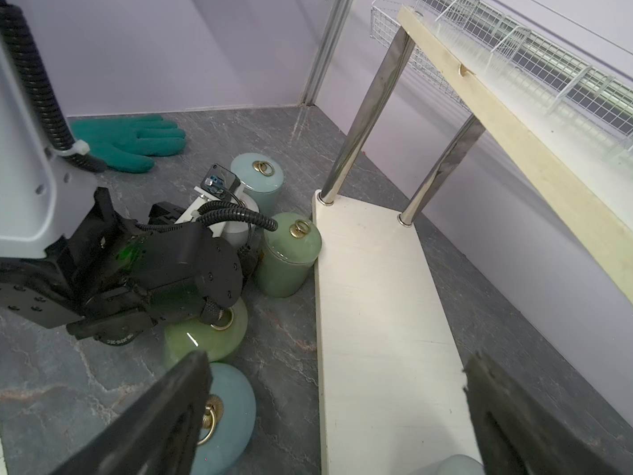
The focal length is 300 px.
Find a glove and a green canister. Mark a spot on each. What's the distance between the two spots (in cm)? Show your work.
Glove: at (122, 140), depth ≈ 47.7 cm
Green canister: at (291, 246), depth ≈ 37.6 cm
Gap in the image plane ≈ 32.0 cm
Depth gap = 47.7 − 37.6 = 10.1 cm
Straight-line distance = √(gap in the image plane² + depth gap²) = √(32.0² + 10.1²) = 33.6 cm
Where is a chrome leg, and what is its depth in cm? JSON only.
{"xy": [401, 47], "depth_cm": 36.0}
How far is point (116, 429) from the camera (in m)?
0.064
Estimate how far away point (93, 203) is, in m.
0.208
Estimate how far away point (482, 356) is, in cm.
8.7
